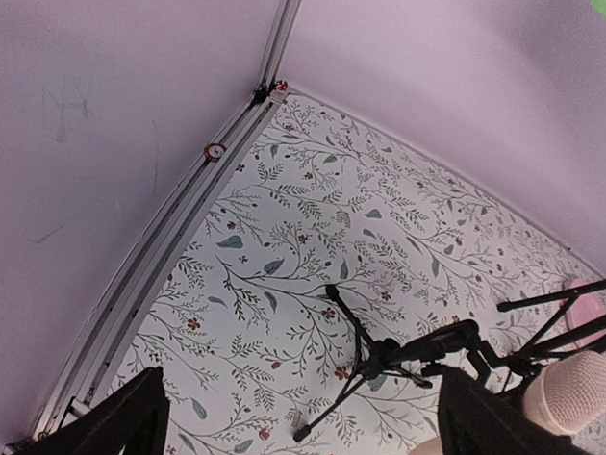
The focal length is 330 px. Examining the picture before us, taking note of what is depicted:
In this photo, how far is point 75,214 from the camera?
24.8 centimetres

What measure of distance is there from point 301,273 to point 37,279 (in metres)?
0.301

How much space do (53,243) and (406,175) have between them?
1.804 ft

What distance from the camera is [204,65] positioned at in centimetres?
36.6

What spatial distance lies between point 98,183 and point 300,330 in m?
0.273

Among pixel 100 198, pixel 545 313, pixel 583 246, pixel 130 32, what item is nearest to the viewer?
pixel 130 32

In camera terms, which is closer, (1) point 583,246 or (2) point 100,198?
(2) point 100,198

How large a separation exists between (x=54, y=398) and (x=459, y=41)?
2.536 feet

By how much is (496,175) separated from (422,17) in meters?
0.375

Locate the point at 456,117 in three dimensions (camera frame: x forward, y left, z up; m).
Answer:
(0.569, -0.300, 0.213)

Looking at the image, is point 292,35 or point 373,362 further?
point 292,35

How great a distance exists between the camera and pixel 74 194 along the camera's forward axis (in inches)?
9.28

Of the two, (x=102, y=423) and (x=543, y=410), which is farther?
(x=543, y=410)

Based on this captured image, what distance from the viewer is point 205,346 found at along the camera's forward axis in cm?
33.2

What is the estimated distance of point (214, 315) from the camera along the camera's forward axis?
0.353m

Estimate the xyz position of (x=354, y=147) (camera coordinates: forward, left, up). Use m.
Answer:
(0.575, -0.093, 0.144)

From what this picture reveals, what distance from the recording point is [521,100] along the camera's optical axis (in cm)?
48.6

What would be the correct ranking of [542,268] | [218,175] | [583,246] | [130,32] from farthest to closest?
[583,246], [542,268], [218,175], [130,32]

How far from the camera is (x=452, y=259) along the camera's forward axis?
0.510 metres

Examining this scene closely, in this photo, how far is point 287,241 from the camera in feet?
1.418

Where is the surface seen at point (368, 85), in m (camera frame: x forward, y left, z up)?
(0.582, -0.127, 0.273)

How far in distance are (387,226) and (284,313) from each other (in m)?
0.220

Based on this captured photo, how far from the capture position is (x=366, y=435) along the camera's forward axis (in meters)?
0.327
